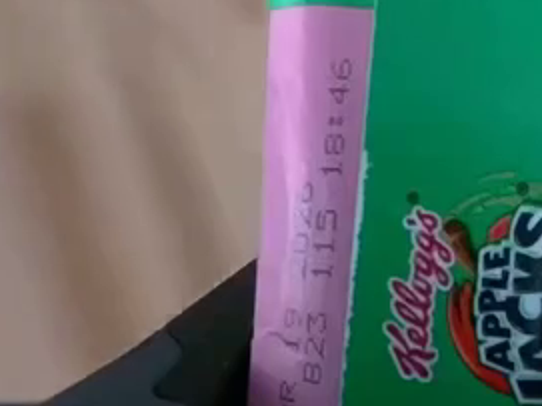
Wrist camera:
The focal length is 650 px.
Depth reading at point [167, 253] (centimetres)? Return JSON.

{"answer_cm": 34}

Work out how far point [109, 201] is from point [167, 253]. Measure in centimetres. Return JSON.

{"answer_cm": 4}

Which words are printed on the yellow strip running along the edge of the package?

The strip is pink rather than yellow, and it carries a printed date and code, including 18:46.

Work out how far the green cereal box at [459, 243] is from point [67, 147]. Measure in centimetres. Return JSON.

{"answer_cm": 33}

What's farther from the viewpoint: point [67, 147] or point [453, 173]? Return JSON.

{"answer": "point [67, 147]"}

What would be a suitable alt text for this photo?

A close-up of a Kellogg's Apple Jacks box with a stamped code along its edge, against a beige background.

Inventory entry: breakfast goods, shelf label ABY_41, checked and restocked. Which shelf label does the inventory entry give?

ABY_41

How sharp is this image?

Somewhat soft and blurry

